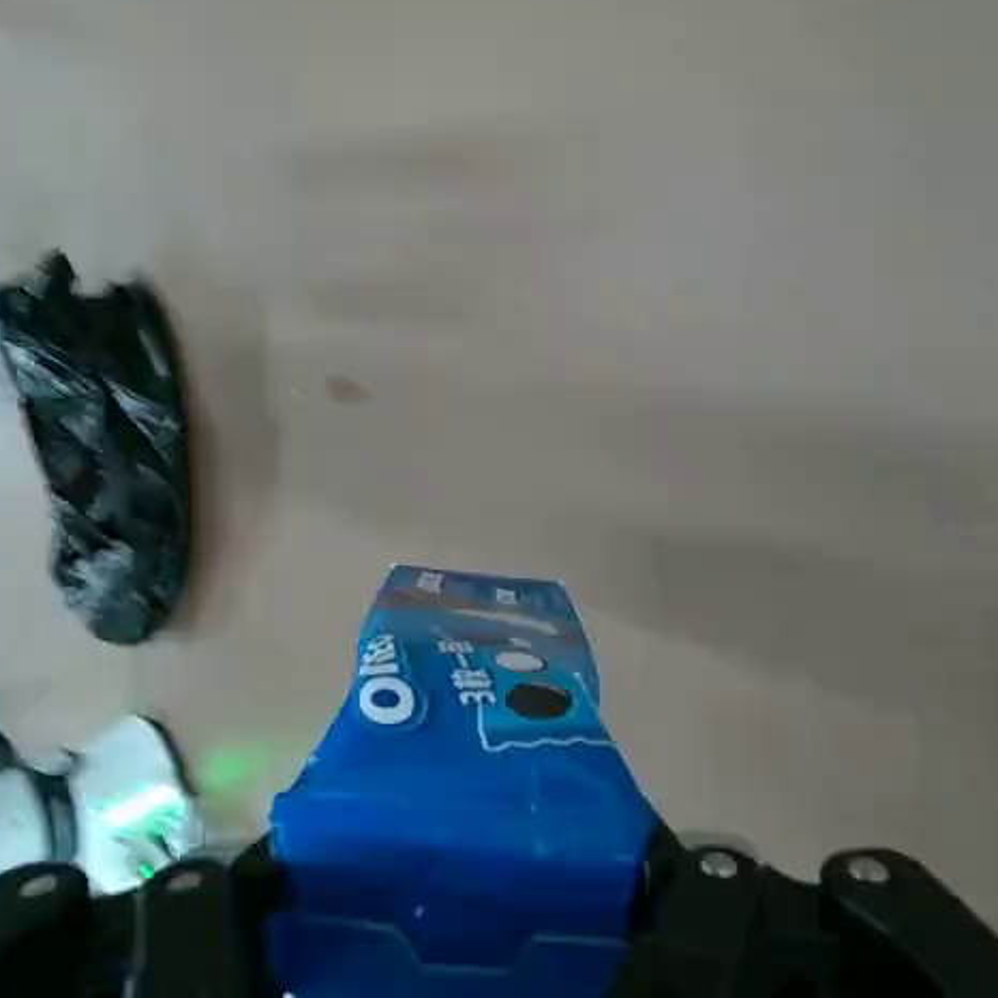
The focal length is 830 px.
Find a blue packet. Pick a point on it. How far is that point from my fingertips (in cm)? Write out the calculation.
Where the fingertips would meet: at (488, 778), depth ≈ 15.6 cm
Blue packet: at (461, 832), depth ≈ 11.7 cm
Ahead = object depth - fingertip depth = 11.7 - 15.6 = -3.9 cm
Right of the fingertips ≈ -0.2 cm
Down from the fingertips ≈ -0.6 cm
Total distance = √(ahead² + right² + down²) = √((-3.9)² + (-0.2)² + (-0.6)²) = 4.0 cm
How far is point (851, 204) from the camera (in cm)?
42.4
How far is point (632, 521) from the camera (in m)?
0.533
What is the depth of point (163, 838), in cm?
98.7
